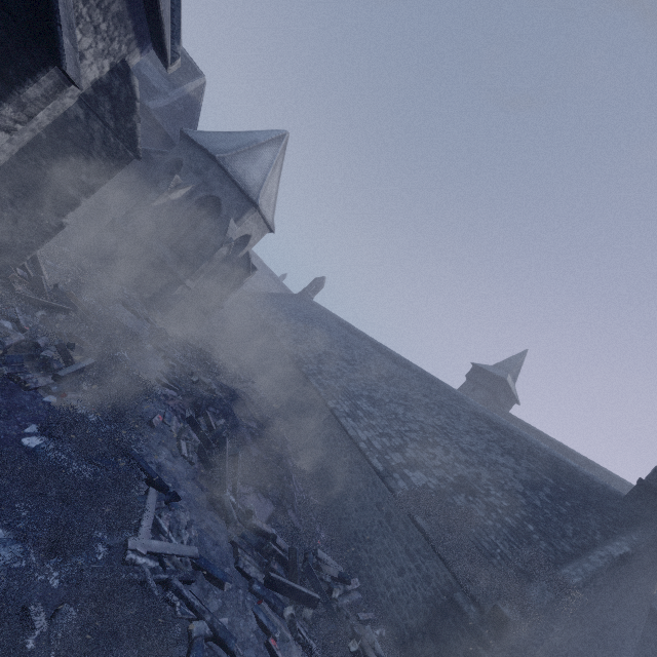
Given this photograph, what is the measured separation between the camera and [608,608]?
1121 cm

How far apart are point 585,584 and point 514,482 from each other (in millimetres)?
4032

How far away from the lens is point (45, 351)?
700 cm

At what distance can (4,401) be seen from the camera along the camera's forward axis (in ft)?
19.0

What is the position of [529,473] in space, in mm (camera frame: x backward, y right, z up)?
(-13805, 8434, -6104)

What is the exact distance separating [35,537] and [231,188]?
1550 cm

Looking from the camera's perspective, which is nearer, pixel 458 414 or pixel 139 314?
pixel 139 314

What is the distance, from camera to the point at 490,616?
8.07 m

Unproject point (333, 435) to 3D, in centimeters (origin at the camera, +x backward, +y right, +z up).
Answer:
(-1628, 23, -532)

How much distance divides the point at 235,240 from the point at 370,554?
53.0 ft

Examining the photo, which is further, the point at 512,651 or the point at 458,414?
the point at 458,414

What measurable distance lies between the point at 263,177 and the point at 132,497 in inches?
630

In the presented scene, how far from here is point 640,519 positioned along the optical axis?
11.8 metres

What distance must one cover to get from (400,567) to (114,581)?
29.1 feet

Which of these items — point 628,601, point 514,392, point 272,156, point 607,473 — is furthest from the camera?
point 514,392

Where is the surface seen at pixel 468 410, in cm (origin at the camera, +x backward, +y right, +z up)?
(-1909, 814, -474)

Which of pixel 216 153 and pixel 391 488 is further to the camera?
pixel 216 153

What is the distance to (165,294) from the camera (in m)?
15.8

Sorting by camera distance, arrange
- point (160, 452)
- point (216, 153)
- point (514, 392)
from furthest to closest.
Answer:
point (514, 392)
point (216, 153)
point (160, 452)

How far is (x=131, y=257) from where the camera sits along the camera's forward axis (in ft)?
50.8

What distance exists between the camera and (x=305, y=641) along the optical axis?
666cm

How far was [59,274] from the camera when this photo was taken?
11.1 metres

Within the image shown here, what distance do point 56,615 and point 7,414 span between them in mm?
3542
